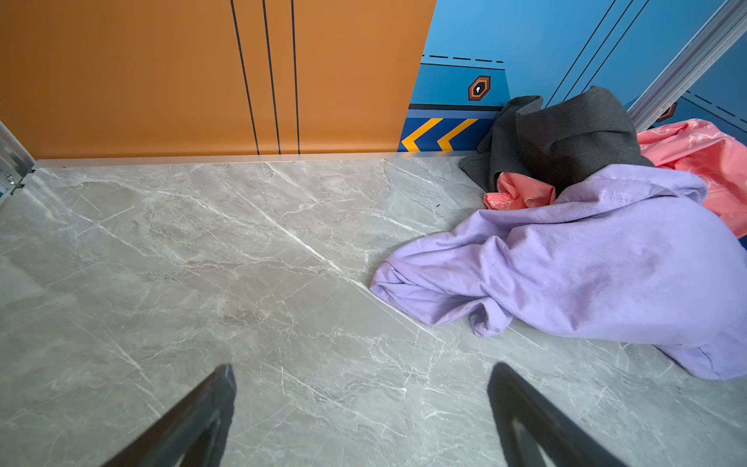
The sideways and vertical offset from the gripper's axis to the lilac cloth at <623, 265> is 286 millimetres right and 73 millimetres down.
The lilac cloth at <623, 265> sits 286 millimetres from the camera.
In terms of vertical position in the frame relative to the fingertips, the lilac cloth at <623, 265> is further up.
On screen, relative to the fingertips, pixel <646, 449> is lower.
